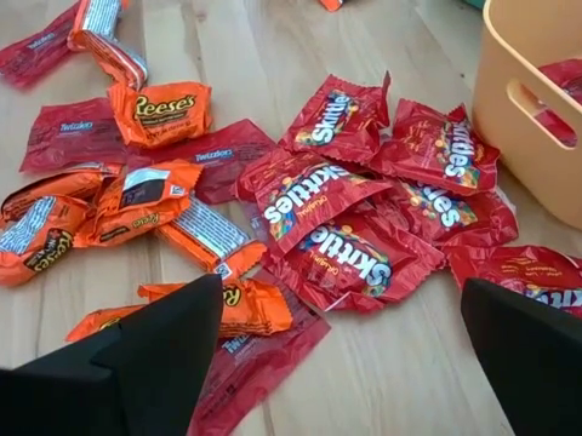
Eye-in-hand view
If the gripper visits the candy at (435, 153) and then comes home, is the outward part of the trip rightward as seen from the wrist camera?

Yes.

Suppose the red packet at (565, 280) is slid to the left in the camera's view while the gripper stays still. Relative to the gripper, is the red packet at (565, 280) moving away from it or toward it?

Toward it.

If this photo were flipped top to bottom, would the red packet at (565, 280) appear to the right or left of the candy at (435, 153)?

Right.

